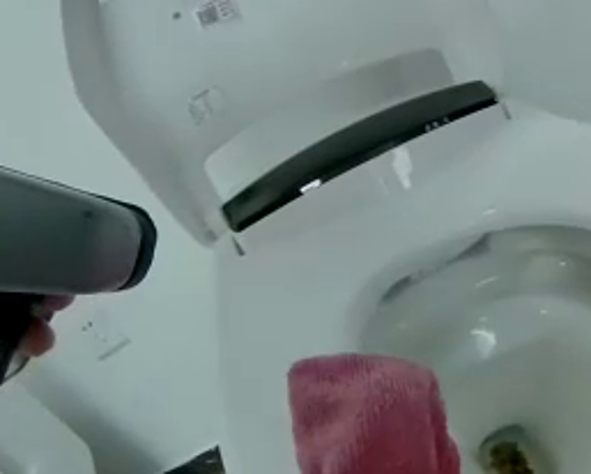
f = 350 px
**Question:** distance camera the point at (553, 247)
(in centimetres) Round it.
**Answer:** 28 cm

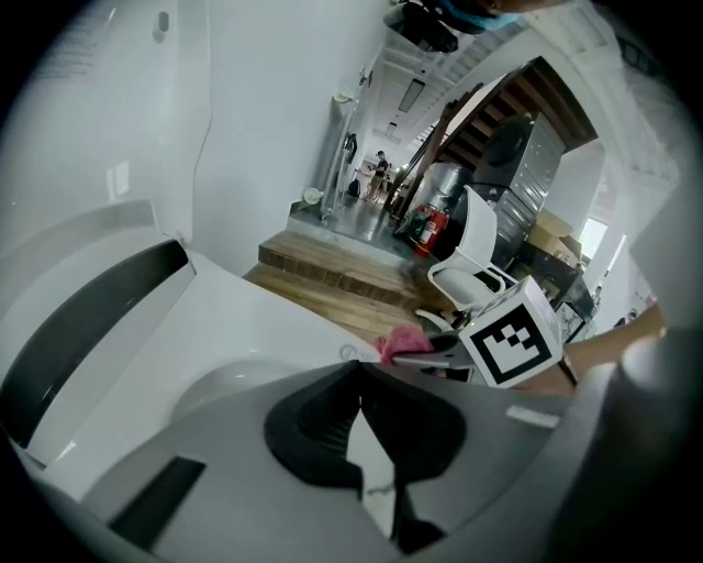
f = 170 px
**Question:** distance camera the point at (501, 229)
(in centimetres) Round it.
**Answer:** 109 cm

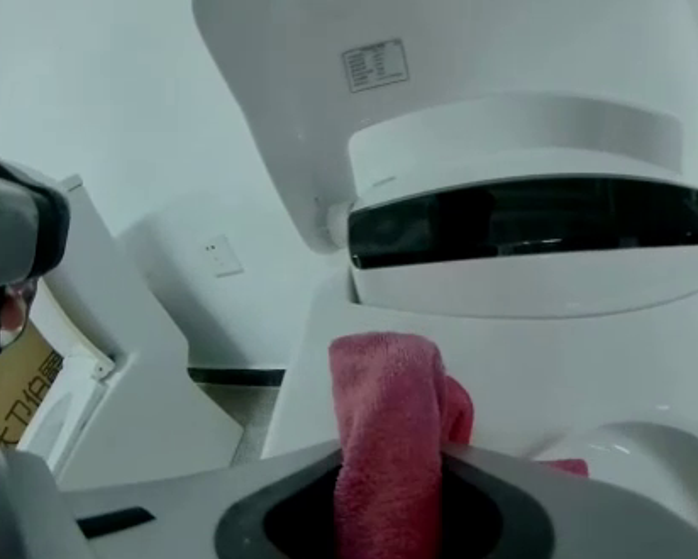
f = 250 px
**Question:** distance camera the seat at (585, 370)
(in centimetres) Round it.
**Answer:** 10 cm

